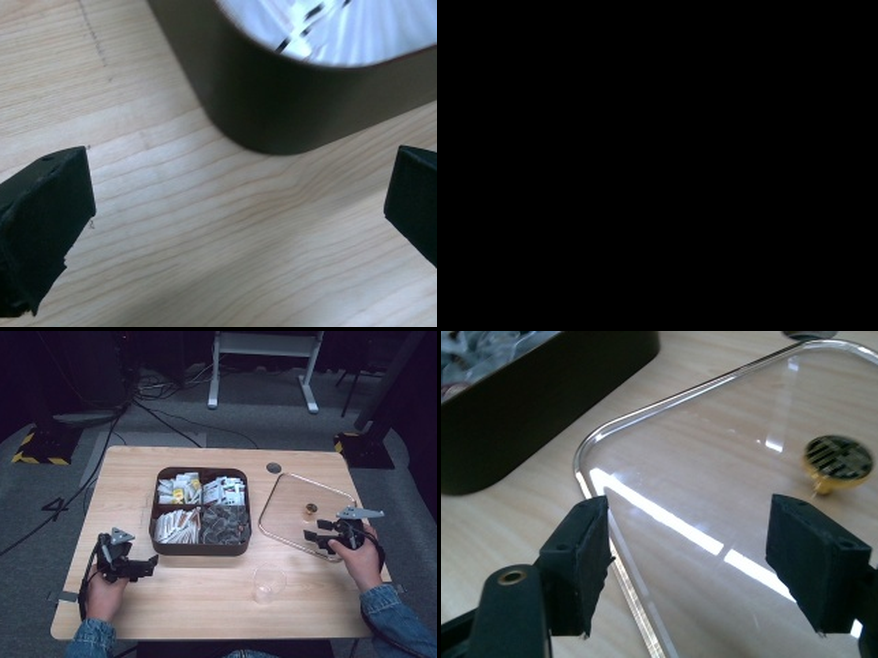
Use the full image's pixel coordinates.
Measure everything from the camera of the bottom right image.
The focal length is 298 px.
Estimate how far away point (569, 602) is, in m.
0.064
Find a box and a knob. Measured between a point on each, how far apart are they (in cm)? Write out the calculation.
Box: pixel (512, 406), depth ≈ 19.5 cm
Knob: pixel (840, 461), depth ≈ 14.8 cm
Difference across the image ≈ 19.3 cm
Depth difference = 19.5 − 14.8 = 4.7 cm
Straight-line distance = √(difference across the image² + depth difference²) = √(19.3² + 4.7²) = 19.9 cm
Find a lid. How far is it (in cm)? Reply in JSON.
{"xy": [757, 467], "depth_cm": 18.9}
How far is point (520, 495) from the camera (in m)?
0.202
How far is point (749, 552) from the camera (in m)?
0.156
